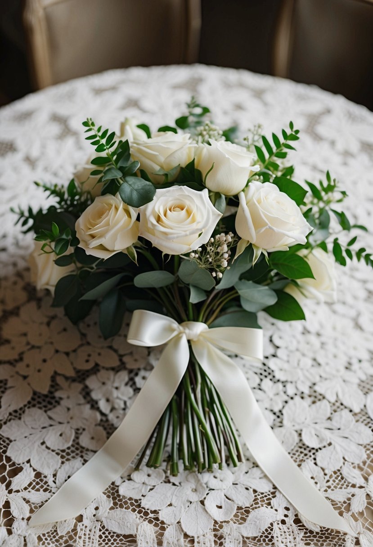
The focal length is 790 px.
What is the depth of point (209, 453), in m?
0.724
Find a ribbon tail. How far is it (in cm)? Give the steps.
Position in the image: (265, 439)
Edges: (196, 341), (350, 534)
Span in pixels = √((350 - 196)² + (534 - 341)²) = 247 px
Actual span ≈ 23.0 cm
Depth = focal length × actual span / span in pixels = 790 × 23.0 / 247 = 73.6 cm
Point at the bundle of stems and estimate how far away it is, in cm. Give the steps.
Position in the image: (194, 428)
Edges: (177, 474), (205, 374)
Span in pixels = √((205 - 177)² + (474 - 374)²) = 104 px
Actual span ≈ 9.7 cm
Depth = focal length × actual span / span in pixels = 790 × 9.7 / 104 = 73.7 cm
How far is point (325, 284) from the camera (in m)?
0.788
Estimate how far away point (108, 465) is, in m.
0.719
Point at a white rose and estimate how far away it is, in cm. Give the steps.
Position in the image: (178, 219)
Edges: (140, 227), (218, 211)
Span in pixels = √((218 - 140)² + (227 - 211)²) = 80 px
Actual span ≈ 6.7 cm
Depth = focal length × actual span / span in pixels = 790 × 6.7 / 80 = 66.2 cm
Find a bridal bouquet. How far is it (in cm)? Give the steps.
Position in the image: (189, 253)
Edges: (192, 99), (211, 468)
Span in pixels = √((211 - 192)² + (468 - 99)²) = 369 px
Actual span ≈ 34.2 cm
Depth = focal length × actual span / span in pixels = 790 × 34.2 / 369 = 73.2 cm
